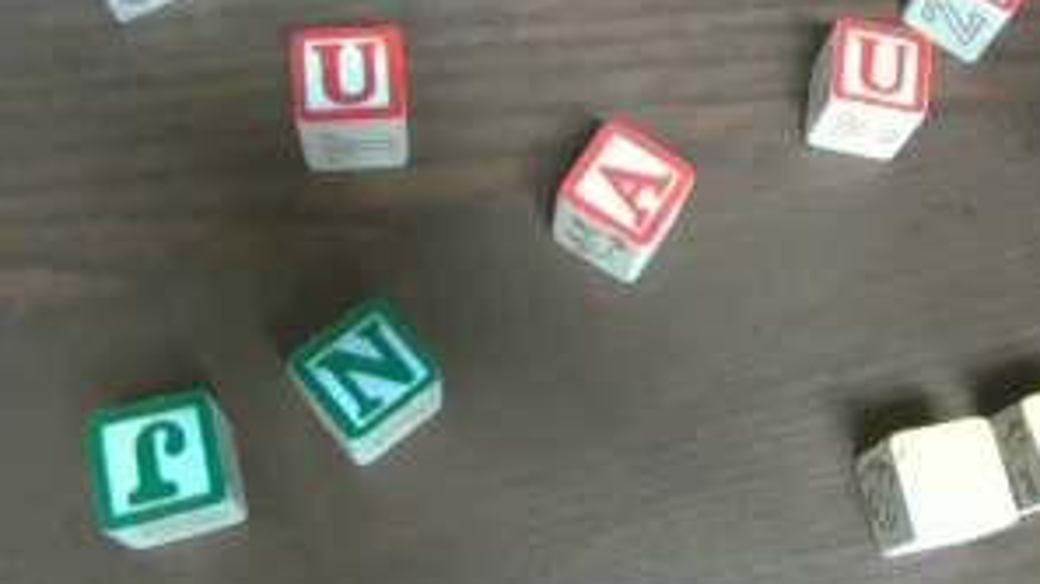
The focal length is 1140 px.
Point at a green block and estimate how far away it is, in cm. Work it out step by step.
Location: (365, 368)
Endpoints: (319, 418), (417, 344)
Size in pixels = √((417 − 319)² + (418 − 344)²) = 123 px
True size ≈ 3.0 cm
Distance from the camera = focal length × true size / size in pixels = 1140 × 3.0 / 123 = 27.8 cm
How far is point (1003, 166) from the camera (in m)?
0.378
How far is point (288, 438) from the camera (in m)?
0.308
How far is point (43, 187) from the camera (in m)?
0.322
